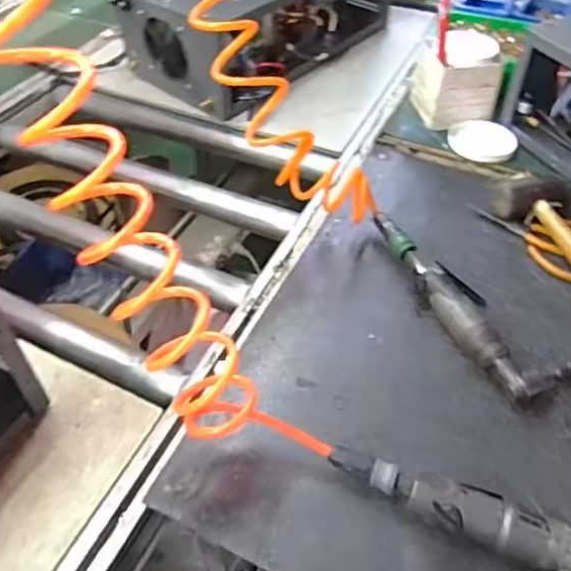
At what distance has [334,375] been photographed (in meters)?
0.63

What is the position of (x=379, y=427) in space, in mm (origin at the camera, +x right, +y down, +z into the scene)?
(96, 141, 593)

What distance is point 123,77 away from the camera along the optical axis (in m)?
1.05

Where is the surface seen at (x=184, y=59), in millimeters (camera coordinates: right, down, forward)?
(-173, -387, 928)

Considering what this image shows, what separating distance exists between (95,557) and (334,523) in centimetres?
21.4

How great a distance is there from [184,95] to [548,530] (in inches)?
33.12

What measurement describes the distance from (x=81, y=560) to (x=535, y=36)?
0.83m

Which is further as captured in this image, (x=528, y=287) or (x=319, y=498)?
(x=528, y=287)

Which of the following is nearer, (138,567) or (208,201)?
(138,567)

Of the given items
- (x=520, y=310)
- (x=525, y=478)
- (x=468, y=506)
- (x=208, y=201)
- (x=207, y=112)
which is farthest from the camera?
(x=207, y=112)

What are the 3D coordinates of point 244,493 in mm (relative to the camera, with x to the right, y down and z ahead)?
(-37, 189, 547)

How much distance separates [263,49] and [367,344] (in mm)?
653

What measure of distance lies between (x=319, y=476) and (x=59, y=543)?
0.24 metres

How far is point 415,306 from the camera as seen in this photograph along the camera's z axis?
27.00 inches

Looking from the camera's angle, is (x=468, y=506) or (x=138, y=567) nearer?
(x=468, y=506)

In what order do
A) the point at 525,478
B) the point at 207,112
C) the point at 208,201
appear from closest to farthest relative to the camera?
the point at 525,478 < the point at 208,201 < the point at 207,112

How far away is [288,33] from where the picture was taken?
1.12 metres

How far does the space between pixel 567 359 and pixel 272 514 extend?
353 millimetres

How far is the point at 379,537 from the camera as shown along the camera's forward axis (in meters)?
0.53

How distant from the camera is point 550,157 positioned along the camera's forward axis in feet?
2.69

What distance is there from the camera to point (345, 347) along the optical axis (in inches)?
25.78

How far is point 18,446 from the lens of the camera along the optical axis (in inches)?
23.25

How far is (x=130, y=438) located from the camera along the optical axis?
0.60 meters
